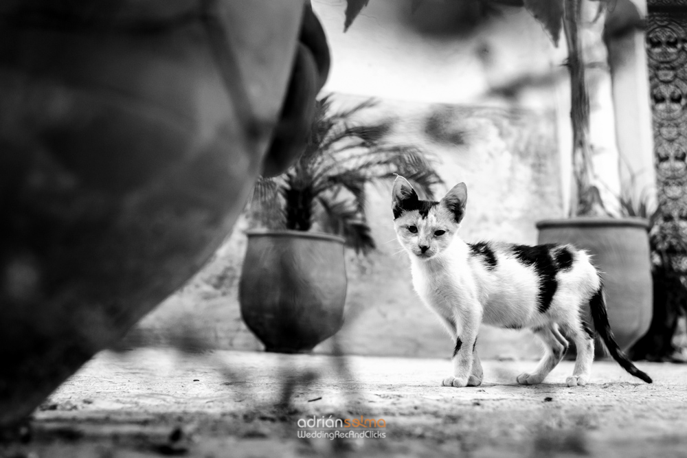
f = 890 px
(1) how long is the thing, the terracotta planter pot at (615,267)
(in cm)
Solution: 40.6 cm.
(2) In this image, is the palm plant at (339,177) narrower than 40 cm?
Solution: No.
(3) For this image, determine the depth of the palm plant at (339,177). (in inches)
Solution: 115.7 in.
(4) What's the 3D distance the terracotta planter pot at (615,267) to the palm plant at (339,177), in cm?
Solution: 93.2 cm.
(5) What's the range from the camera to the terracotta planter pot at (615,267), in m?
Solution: 2.805 m.
